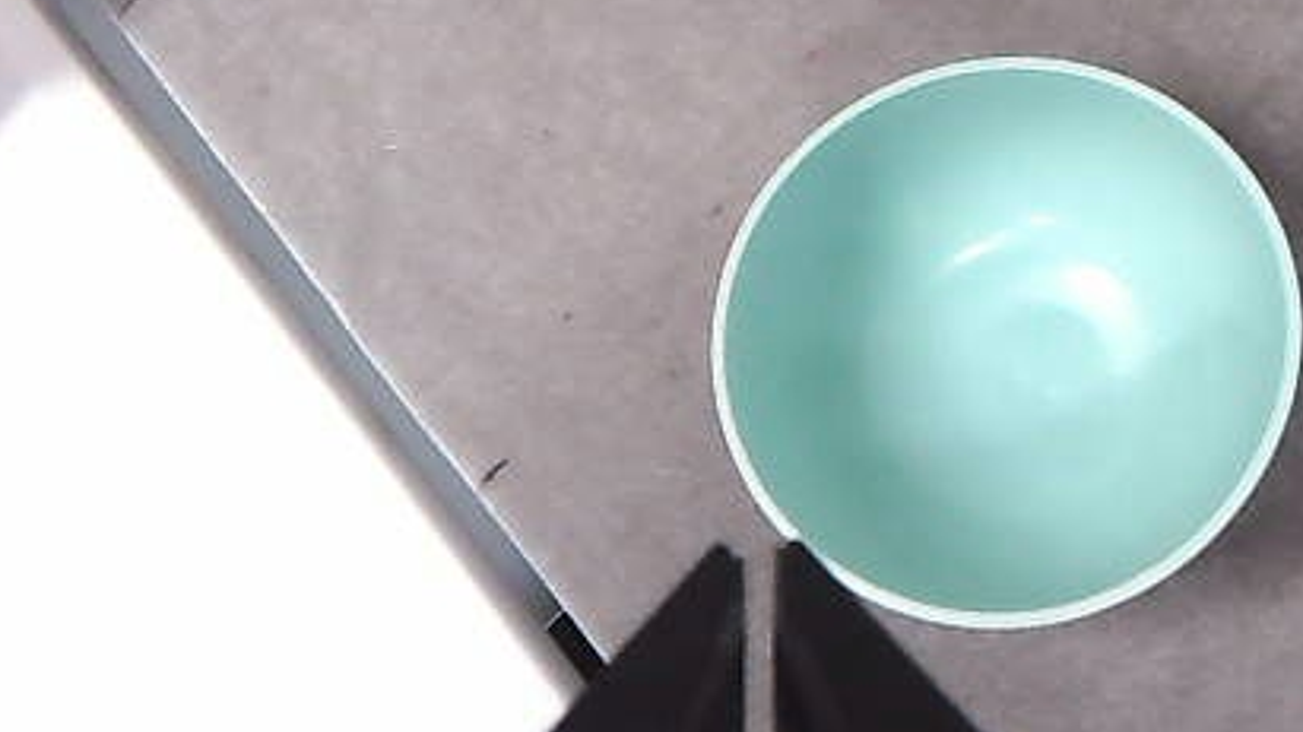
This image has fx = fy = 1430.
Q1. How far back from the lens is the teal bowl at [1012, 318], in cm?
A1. 34.5

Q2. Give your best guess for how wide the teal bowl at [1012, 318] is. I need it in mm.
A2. 119

